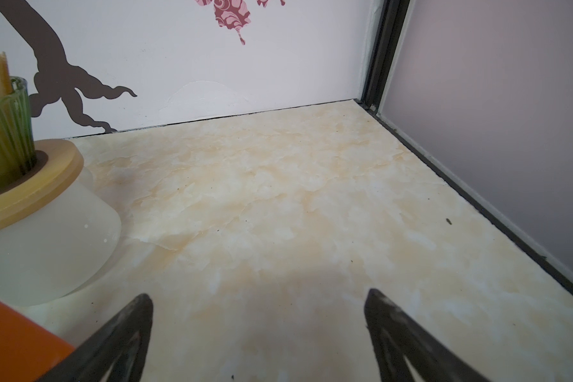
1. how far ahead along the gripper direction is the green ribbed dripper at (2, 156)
7.5 cm or so.
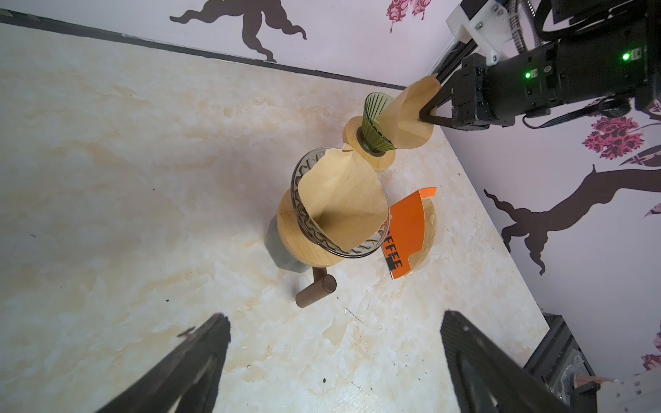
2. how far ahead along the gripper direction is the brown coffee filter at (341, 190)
17.5 cm or so.
